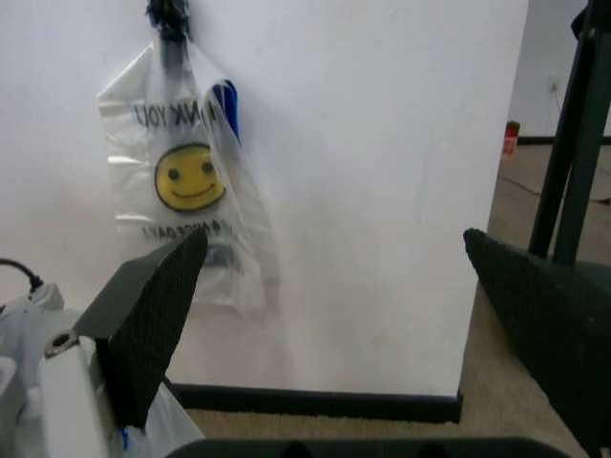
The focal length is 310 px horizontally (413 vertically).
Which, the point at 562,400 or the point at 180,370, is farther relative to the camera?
the point at 180,370

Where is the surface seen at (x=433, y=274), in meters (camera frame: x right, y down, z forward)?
(0.267, 0.065, 0.621)

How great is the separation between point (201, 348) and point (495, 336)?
2.770ft

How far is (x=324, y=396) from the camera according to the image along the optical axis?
76.8cm

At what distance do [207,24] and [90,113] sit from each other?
0.831 feet

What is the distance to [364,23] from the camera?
0.485 m

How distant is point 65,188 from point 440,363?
839 millimetres

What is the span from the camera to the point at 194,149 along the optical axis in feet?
1.807

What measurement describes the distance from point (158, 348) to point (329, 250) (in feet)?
1.771

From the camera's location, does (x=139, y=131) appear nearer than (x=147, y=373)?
No

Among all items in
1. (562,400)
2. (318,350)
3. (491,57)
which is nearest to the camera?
(562,400)

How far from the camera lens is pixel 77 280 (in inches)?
26.68

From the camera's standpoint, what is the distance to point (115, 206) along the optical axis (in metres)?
0.594

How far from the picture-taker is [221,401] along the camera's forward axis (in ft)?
2.614

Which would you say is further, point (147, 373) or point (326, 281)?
point (326, 281)

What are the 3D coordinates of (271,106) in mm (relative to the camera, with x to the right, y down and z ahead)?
(-51, -162, 537)

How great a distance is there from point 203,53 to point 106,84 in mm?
181

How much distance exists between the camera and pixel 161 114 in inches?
21.02

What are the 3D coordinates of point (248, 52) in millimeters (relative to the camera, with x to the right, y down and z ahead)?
(-86, -220, 510)

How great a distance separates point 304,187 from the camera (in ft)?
1.899

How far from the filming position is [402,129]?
0.533 m

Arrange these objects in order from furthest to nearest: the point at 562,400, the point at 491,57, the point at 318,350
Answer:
the point at 318,350
the point at 491,57
the point at 562,400

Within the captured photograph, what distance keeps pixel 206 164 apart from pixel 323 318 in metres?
0.337
